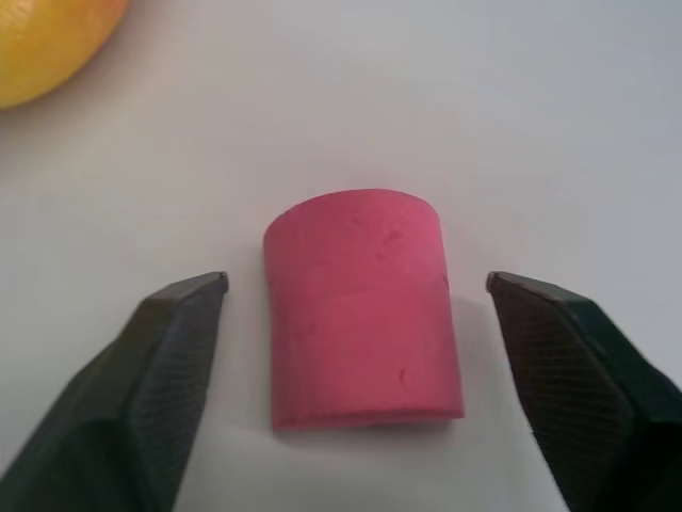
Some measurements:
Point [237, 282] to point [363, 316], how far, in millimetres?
approximately 39 millimetres

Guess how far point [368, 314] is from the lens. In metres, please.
approximately 0.082 metres

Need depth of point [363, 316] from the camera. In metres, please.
approximately 0.082 metres

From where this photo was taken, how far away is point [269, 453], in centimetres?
approximately 8.9 centimetres

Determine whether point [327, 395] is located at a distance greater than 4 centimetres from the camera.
yes

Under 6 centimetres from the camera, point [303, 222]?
no

